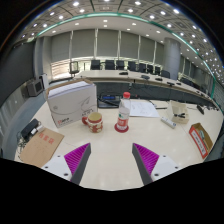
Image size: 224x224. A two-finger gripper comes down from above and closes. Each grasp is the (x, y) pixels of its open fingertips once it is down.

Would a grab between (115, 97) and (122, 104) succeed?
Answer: No

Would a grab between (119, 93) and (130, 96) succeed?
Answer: No

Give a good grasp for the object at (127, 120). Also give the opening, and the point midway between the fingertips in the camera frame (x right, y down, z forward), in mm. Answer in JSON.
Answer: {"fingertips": [[119, 97], [132, 101]], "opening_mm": 64, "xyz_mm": [66, -58, 423]}

